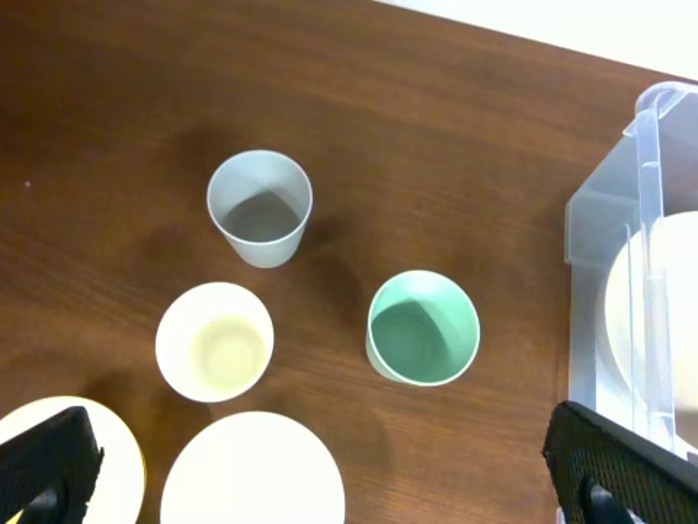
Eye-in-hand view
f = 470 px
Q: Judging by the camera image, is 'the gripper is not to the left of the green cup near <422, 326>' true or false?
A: False.
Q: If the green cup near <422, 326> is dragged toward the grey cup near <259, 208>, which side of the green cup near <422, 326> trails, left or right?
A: Right.
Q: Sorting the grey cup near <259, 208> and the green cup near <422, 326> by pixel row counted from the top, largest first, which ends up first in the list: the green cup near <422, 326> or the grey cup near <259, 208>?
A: The green cup.
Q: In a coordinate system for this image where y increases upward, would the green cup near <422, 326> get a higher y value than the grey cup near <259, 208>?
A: No.
